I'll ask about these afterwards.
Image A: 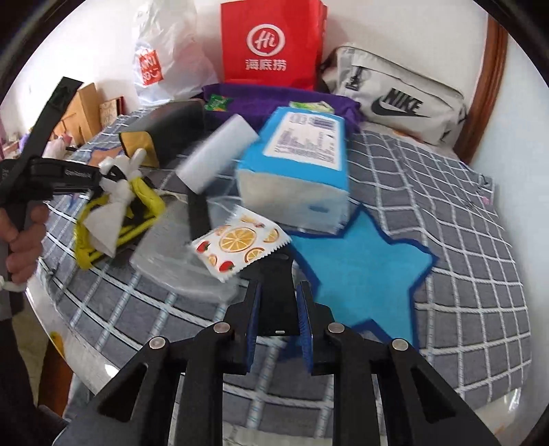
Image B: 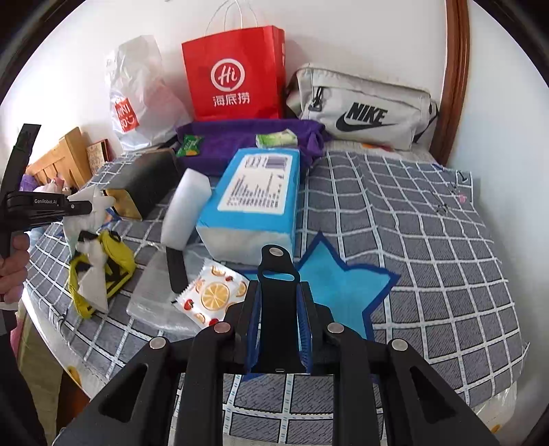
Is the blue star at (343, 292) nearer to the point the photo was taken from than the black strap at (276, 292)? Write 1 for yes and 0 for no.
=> 0
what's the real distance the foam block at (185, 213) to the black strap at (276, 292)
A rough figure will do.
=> 139mm
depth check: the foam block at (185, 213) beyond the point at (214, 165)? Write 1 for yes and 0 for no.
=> 0
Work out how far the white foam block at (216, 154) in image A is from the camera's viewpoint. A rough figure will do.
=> 173mm
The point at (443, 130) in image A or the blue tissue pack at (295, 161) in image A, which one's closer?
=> The blue tissue pack at (295, 161) in image A
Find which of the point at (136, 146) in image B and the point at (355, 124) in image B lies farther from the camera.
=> The point at (136, 146) in image B
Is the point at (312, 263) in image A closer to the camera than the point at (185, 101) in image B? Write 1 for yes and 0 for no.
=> 1
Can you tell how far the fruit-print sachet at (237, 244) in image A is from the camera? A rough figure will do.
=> 140mm
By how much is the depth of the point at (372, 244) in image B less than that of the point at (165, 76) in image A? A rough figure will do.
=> 125mm
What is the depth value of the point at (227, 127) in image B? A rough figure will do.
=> 462mm
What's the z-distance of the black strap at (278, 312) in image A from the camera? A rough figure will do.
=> 108mm
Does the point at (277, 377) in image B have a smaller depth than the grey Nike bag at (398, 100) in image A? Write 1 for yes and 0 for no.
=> 1
